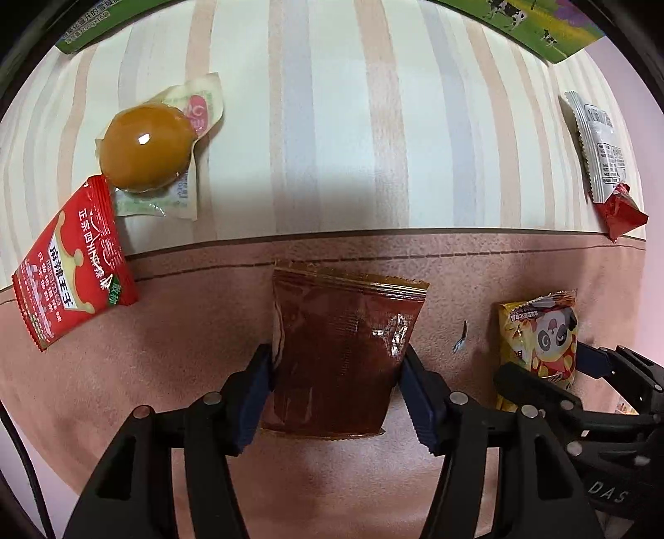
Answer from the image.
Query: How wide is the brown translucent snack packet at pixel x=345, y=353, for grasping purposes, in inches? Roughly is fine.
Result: 2 inches
